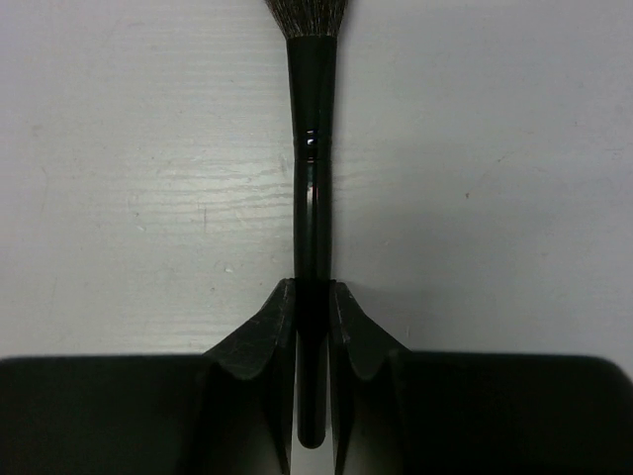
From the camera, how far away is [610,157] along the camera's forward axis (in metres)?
0.142

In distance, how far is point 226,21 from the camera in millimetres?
150

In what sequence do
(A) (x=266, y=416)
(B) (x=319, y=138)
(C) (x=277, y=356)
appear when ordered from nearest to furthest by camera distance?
(A) (x=266, y=416) < (C) (x=277, y=356) < (B) (x=319, y=138)

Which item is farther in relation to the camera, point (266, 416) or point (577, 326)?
point (577, 326)

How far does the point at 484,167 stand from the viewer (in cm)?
14.5

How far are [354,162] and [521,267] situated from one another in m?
0.074

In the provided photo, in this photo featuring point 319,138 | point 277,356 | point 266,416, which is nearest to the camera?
point 266,416

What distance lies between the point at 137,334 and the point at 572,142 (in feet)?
0.596

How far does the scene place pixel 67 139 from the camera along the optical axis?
154 mm

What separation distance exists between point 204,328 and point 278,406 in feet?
0.296

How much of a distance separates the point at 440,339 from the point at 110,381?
135 millimetres

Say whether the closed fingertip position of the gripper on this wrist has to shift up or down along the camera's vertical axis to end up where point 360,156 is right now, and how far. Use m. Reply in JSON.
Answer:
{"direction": "up", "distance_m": 0.051}

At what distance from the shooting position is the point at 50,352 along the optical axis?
156mm

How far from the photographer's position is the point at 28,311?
0.156m

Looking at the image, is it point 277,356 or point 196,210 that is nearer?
point 277,356

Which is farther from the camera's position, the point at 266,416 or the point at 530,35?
the point at 530,35

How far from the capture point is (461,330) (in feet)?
0.481

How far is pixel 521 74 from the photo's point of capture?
14.4 centimetres

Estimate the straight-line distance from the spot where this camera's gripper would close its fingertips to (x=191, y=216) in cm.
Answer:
5.5

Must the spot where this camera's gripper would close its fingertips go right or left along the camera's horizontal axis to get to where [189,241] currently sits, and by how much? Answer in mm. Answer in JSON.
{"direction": "left", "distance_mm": 48}

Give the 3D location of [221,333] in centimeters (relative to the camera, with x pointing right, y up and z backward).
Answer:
(-3.6, -3.8, -15.2)

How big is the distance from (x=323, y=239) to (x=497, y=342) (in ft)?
0.252

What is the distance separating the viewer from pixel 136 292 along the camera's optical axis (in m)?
0.154

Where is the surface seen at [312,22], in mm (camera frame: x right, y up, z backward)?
(0, 76, -137)

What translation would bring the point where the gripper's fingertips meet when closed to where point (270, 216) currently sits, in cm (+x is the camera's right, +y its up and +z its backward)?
(-1.6, 2.8, -0.1)

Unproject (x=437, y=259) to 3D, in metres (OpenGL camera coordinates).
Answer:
(0.047, -0.009, -0.147)

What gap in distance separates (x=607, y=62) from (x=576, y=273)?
0.078m
